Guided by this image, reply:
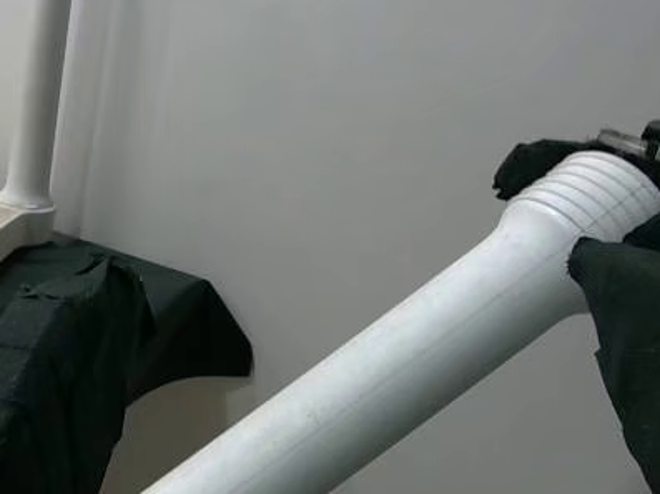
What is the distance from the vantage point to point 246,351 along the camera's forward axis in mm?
656

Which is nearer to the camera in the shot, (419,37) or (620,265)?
(620,265)

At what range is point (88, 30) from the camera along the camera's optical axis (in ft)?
2.019

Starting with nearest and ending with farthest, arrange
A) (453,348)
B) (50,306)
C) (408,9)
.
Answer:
(50,306), (453,348), (408,9)

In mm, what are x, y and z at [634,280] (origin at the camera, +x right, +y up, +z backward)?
(41, -4, -92)

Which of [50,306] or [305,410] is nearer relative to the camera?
[50,306]

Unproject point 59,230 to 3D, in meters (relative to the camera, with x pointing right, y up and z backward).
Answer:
(-0.272, 0.017, -0.668)

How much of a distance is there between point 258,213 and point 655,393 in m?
0.559

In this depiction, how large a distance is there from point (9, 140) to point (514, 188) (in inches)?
22.22

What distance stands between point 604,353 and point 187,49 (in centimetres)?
56.9

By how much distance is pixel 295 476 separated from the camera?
0.786ft

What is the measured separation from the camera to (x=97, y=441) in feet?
0.272

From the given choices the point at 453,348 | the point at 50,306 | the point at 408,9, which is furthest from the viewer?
the point at 408,9

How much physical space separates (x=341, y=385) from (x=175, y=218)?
438 millimetres

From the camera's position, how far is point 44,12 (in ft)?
1.823

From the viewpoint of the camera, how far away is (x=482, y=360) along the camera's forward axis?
9.61 inches

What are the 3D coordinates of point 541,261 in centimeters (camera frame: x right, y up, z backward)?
(7.4, -0.5, -23.9)

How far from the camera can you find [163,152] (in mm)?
632

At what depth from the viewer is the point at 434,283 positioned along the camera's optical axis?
25.4 cm

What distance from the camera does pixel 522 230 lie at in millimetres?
244

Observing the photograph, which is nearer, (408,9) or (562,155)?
(562,155)

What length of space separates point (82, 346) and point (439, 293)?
0.181 metres

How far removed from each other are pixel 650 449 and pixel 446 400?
0.546 feet
